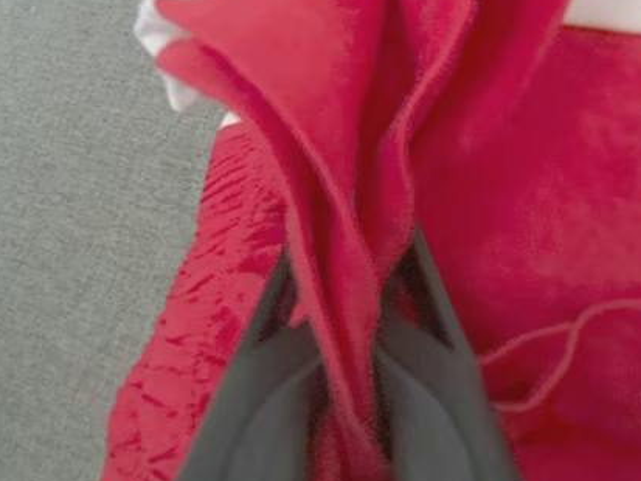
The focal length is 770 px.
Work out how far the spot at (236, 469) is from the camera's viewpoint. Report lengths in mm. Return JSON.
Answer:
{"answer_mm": 69}
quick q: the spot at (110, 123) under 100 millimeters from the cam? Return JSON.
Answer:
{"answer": false}
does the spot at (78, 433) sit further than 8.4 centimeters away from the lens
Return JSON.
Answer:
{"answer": true}
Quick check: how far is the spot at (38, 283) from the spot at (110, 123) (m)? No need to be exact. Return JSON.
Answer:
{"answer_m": 0.05}
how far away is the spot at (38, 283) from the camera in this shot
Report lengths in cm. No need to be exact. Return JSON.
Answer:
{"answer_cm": 23}
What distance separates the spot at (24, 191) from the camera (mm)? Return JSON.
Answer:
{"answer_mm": 243}
